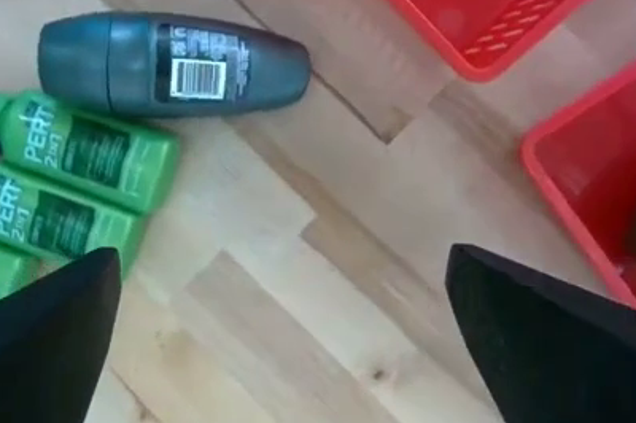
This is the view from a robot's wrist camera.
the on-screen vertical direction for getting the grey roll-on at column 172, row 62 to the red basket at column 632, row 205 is down
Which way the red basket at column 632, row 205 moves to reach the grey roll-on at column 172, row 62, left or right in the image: left.
